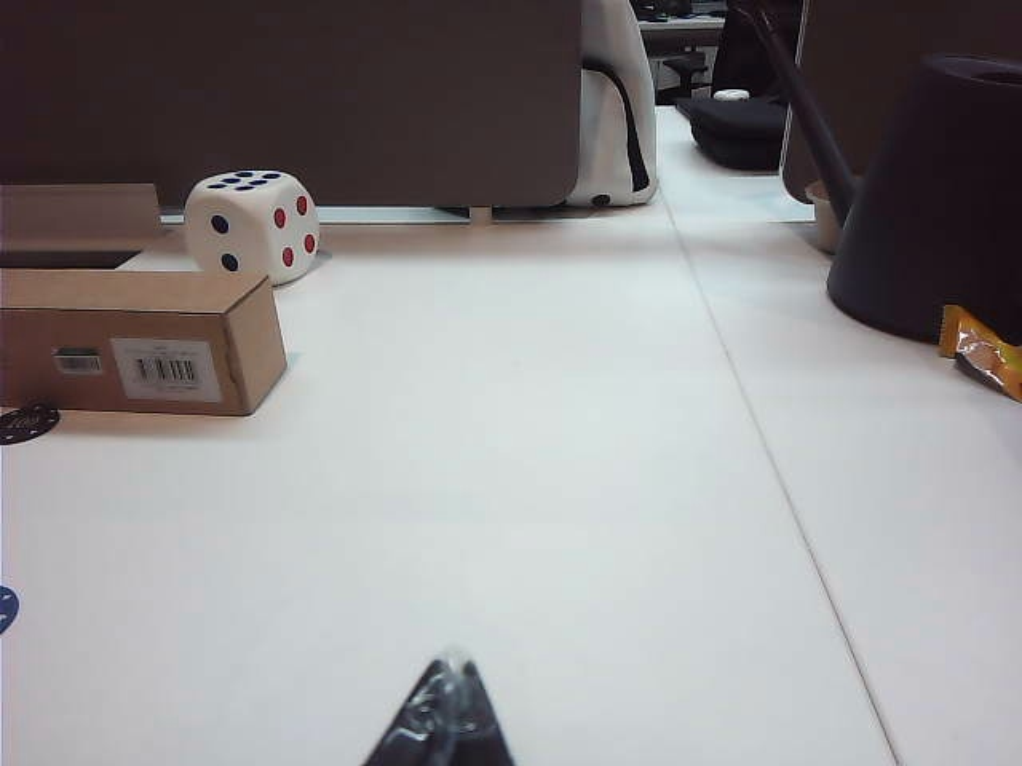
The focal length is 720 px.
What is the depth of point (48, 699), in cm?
26.6
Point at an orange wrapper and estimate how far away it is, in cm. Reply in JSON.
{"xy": [982, 350], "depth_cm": 46.0}
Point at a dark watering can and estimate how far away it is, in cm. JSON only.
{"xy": [934, 192], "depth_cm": 47.6}
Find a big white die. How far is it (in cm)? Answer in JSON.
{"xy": [249, 224], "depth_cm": 58.3}
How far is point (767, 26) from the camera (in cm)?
62.3
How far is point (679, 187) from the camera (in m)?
0.876
